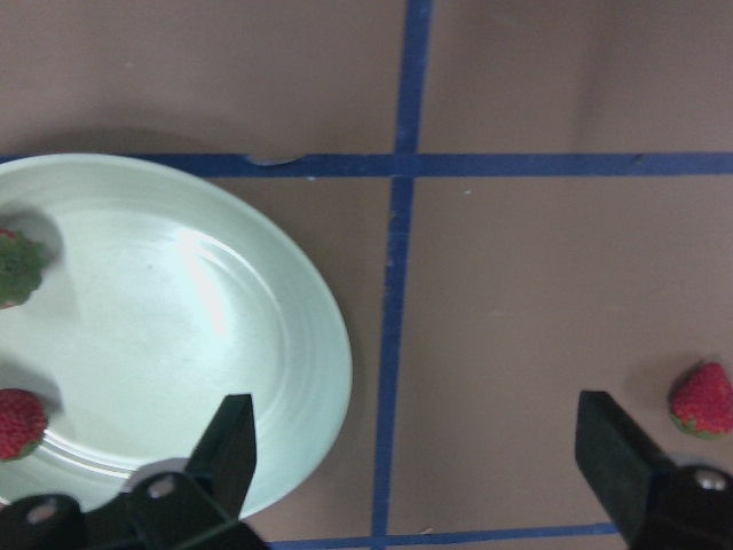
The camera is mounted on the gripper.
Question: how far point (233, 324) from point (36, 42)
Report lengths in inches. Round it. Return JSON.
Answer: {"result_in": 5}

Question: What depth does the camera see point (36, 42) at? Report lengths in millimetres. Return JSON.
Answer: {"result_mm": 190}

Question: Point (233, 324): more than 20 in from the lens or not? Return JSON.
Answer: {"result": false}

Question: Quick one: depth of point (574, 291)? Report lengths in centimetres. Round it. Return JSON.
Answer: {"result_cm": 25}

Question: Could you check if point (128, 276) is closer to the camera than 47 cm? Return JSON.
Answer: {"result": true}

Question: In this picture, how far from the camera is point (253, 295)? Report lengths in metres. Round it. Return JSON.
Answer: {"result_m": 0.23}

